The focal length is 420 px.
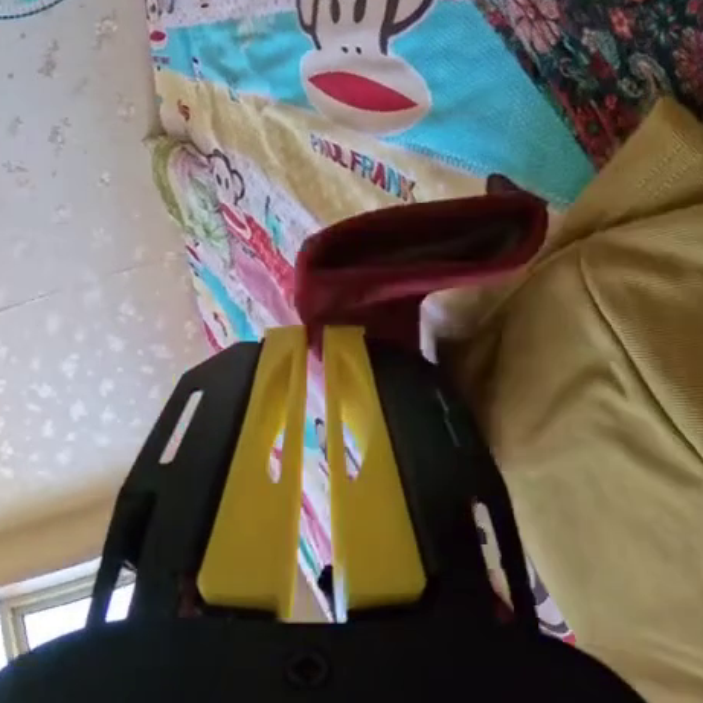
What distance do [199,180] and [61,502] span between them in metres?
1.83

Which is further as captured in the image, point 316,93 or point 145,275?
point 145,275

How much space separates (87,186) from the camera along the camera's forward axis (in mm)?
968

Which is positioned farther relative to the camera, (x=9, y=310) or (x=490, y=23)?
(x=9, y=310)

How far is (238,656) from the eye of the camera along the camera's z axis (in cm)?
4.5

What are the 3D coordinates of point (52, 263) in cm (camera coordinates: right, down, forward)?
(-87.2, -26.0, 103.6)

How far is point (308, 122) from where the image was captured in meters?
0.37

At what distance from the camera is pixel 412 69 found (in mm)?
230

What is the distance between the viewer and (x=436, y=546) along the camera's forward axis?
6.7 centimetres

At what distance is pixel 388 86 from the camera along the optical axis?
0.26 metres

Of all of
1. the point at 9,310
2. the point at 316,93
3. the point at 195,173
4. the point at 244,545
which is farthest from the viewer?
the point at 9,310

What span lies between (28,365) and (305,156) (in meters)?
1.34

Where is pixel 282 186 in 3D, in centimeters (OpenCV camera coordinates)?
(-8.0, -19.7, 48.1)

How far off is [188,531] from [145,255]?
4.381 feet

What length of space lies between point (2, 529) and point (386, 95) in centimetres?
248.5

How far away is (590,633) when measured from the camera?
223 mm

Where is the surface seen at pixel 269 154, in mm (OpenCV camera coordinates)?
(-99, -244, 488)

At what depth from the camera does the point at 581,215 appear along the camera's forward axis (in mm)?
168

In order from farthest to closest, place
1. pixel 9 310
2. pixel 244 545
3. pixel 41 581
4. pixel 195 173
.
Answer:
pixel 41 581 → pixel 9 310 → pixel 195 173 → pixel 244 545

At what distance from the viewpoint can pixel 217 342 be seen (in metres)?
1.35

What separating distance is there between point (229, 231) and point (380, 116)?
59.7 centimetres

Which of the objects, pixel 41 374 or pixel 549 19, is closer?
pixel 549 19

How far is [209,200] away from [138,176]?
0.46 metres
